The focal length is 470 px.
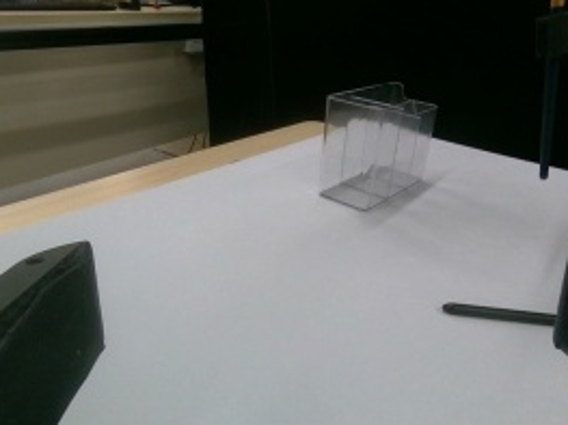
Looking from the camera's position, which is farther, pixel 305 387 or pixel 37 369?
pixel 305 387

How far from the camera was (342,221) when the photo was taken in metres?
0.43

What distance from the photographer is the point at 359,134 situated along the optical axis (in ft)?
1.42

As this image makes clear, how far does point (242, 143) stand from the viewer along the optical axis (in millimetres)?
681

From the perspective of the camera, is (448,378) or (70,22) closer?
(448,378)

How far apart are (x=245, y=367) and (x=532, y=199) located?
0.39 m

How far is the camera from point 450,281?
13.81 inches

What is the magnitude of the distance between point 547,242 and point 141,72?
1.60 meters

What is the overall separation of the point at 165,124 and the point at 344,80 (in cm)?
86.0

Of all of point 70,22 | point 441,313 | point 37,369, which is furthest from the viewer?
point 70,22

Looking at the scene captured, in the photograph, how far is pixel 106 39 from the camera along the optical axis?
1144 millimetres

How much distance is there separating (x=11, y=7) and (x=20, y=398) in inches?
66.38

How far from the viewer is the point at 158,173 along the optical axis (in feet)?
1.85

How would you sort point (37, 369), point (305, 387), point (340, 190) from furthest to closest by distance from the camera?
1. point (340, 190)
2. point (305, 387)
3. point (37, 369)

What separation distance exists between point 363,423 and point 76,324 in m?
0.19

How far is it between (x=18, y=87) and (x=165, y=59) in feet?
1.85

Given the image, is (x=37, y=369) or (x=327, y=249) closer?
(x=37, y=369)

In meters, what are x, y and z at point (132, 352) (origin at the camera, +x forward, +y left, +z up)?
(0.266, 0.087, -0.081)

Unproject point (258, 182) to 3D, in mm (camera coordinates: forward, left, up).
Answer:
(503, 28, 32)

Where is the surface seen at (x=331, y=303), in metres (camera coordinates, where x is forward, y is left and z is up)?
(0.319, -0.032, -0.062)

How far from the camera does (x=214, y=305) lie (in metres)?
0.31

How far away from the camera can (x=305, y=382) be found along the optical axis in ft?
0.83

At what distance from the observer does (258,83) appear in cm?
153.0
